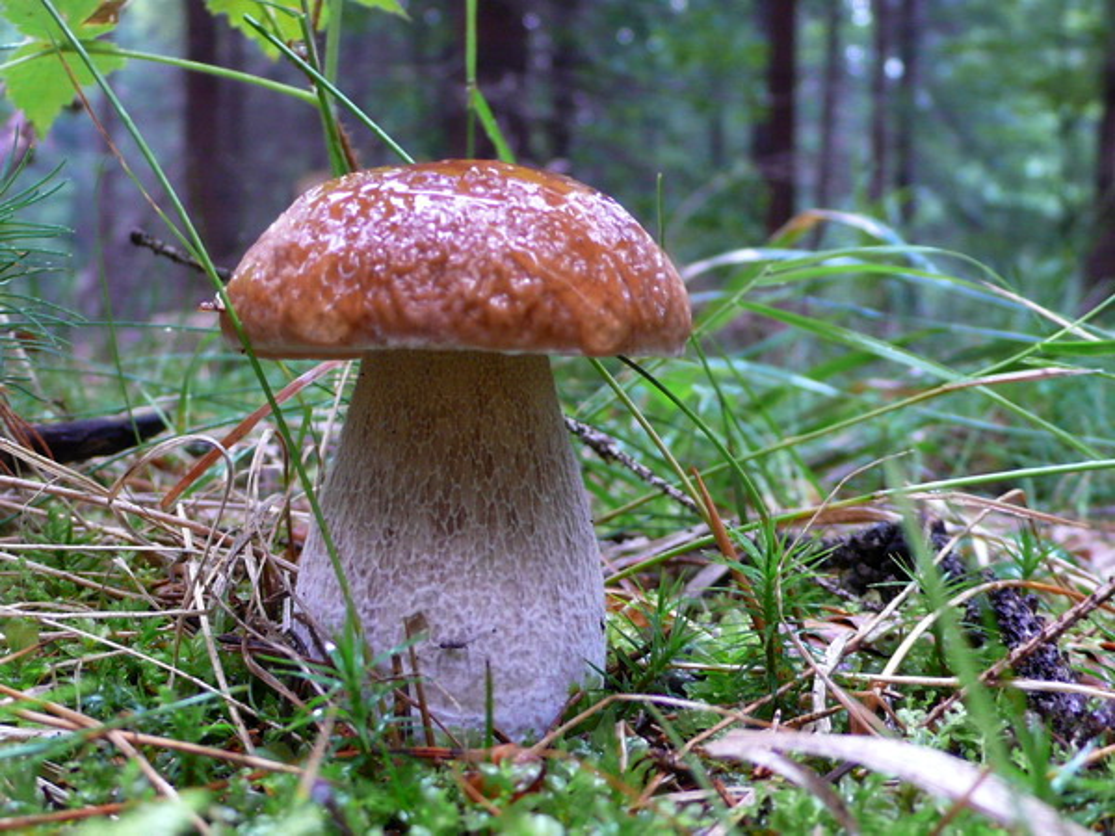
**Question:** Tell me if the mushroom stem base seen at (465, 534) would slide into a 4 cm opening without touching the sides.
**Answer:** No.

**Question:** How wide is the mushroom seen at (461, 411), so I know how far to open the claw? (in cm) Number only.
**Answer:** 9.4

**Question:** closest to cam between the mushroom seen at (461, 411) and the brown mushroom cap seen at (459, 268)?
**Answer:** brown mushroom cap

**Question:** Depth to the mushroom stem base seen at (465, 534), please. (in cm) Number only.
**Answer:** 26.0

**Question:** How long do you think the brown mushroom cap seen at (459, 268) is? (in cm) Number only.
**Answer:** 8.3

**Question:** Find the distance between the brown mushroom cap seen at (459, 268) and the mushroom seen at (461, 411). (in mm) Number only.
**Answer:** 46

